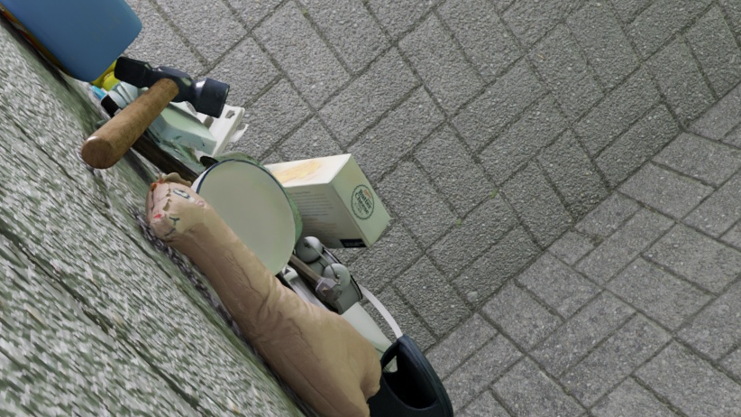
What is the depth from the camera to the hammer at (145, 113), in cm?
79.3
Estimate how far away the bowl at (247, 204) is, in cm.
95.1
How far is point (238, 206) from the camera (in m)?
0.865
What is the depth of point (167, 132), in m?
0.917
